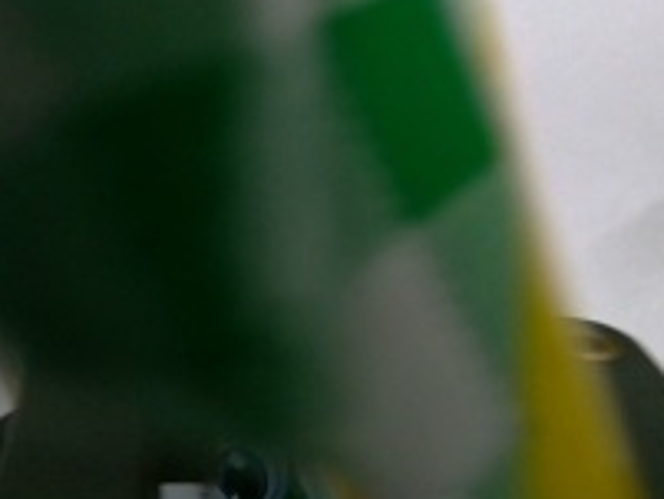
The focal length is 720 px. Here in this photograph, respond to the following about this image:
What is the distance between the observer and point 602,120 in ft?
0.959

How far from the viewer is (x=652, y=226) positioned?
0.272 meters

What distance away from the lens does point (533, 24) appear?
311 mm

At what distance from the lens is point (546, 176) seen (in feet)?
0.888

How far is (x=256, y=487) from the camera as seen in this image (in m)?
0.099

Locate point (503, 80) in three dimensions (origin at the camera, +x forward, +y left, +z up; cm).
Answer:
(29.1, -6.6, 6.6)

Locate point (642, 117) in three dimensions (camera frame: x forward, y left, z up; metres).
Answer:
(0.298, -0.119, 0.052)

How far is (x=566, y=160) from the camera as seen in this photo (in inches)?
10.92

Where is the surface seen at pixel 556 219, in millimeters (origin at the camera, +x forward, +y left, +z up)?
(262, -76, 11)

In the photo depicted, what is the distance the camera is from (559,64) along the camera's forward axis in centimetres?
30.2

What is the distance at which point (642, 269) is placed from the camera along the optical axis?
0.261 meters

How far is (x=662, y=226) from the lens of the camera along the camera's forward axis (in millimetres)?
273
